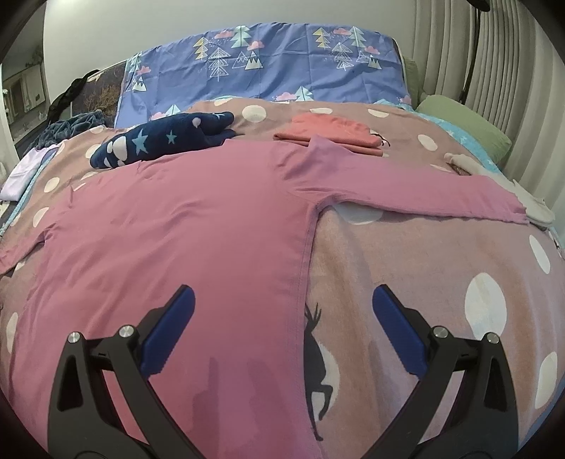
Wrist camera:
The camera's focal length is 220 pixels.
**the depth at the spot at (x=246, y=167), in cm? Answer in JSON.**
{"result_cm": 28.9}

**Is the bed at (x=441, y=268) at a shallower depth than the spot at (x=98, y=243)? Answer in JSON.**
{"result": true}

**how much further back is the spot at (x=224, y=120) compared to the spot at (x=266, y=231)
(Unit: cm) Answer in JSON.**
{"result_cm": 25.7}

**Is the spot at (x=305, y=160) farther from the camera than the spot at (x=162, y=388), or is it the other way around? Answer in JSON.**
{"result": "spot at (x=305, y=160)"}

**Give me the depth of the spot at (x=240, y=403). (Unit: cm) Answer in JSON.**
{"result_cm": 10.2}

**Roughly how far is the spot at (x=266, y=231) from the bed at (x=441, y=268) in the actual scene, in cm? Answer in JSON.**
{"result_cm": 17.4}

